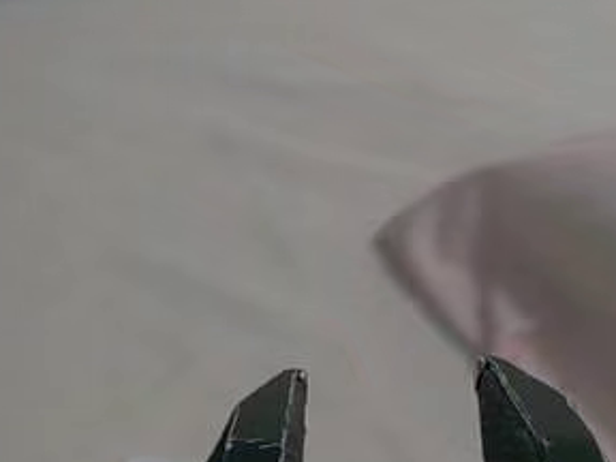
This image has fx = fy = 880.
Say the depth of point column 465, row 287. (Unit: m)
0.497 metres
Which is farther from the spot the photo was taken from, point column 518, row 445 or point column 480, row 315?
point column 480, row 315
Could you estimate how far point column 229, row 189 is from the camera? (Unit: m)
0.604 metres
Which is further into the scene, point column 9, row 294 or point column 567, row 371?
point column 9, row 294
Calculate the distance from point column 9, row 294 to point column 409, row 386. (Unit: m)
0.245 metres
